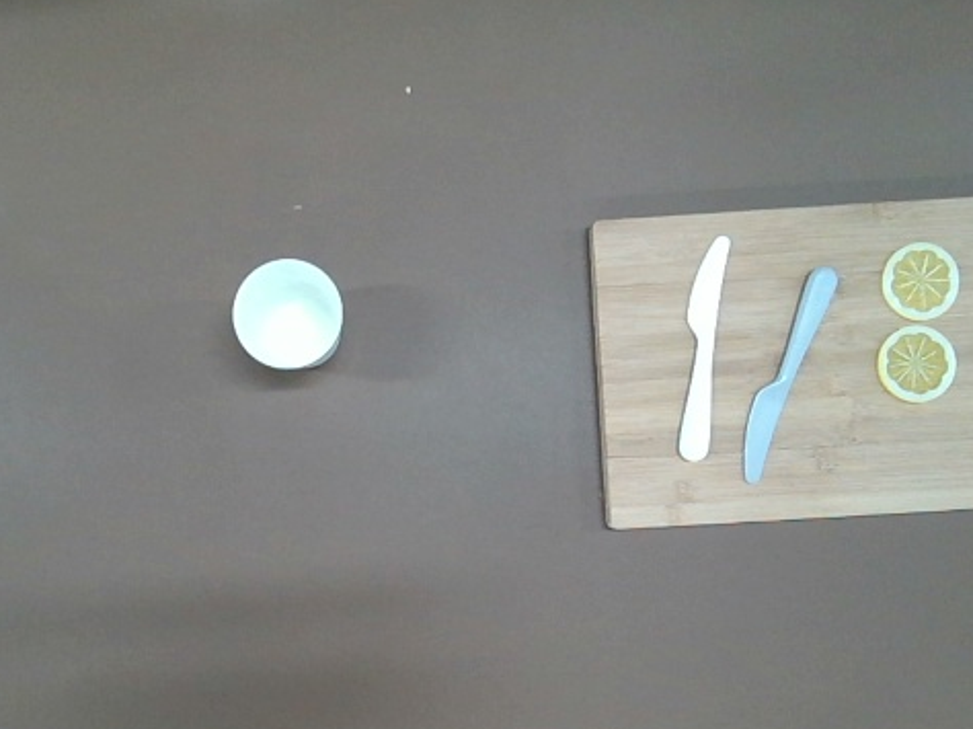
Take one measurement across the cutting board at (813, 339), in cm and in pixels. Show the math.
True span ≈ 23.9 cm
Edge pixels: (806, 207), (824, 516)
Span in pixels = √((824 − 806)² + (516 − 207)²) = 310 px
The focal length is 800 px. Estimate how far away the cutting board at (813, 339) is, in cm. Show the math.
Distance = focal length × true span / span in pixels = 800 × 23.9 / 310 = 61.7 cm
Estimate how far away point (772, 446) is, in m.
0.610
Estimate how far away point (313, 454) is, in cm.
63.1
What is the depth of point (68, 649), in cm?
63.9
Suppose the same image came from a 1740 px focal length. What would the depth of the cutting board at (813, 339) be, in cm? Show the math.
Distance = focal length × true span / span in pixels = 1740 × 23.9 / 310 = 134.1 cm
